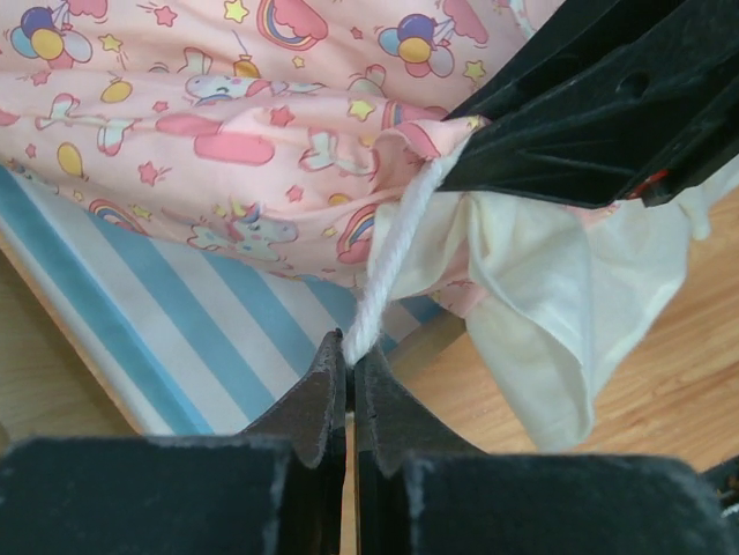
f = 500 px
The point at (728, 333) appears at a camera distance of 43.2 cm.
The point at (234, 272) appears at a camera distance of 31.1 cm.
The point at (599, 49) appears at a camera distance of 17.1 cm.
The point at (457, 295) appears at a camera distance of 22.1 cm.
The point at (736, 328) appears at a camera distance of 43.3 cm.
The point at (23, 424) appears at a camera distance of 22.6 cm.
